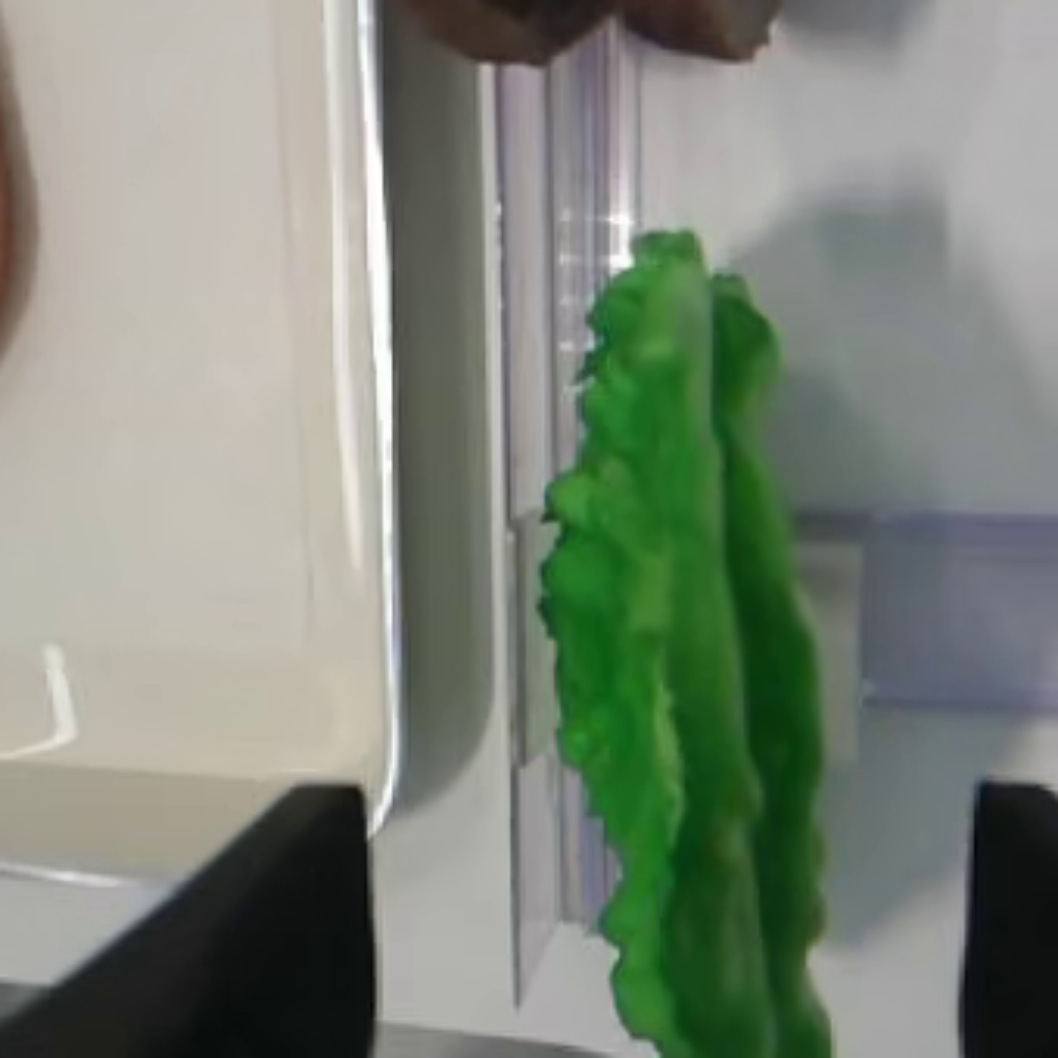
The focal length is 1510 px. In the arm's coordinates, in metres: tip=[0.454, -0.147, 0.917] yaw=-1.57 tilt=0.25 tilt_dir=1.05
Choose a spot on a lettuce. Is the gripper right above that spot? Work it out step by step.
Lettuce: pixel (695, 776)
Spot straight below the gripper: (769, 670)
Error right in the image ≈ -0.006 m
Error up in the image ≈ -0.008 m
Image right, in the arm's axes = (cos(yaw), sin(yaw)) = (cos(-1.57), sin(-1.57)) = (0.001, -1.000)
Image up, in the arm's axes = (-sin(yaw), cos(yaw)) = (1.000, 0.001)
Move = error right × image right + error up × image up = -0.006 × (0.001, -1.000) + (-0.008) × (1.000, 0.001) = (-0.008, 0.006) m
Goal = tip + move = (0.454, -0.147) + (-0.008, 0.006) = (0.446, -0.141) m
Distance to move = √((-0.008)² + 0.006²) = 0.010 m
Lined up (within 0.02 m)? 0.010 < 0.02, so yes
